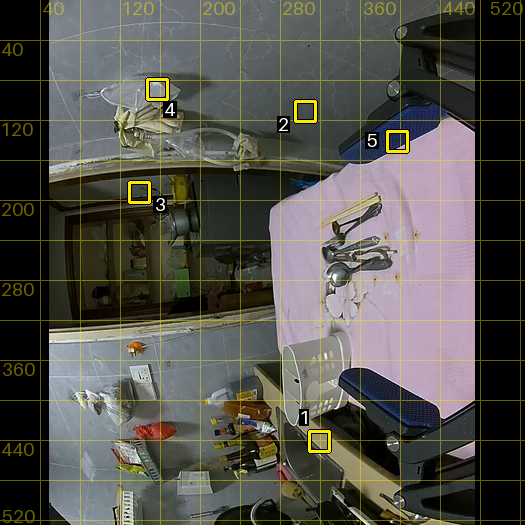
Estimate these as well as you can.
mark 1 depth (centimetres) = 53.6
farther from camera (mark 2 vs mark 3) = mark 3
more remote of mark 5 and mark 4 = mark 4
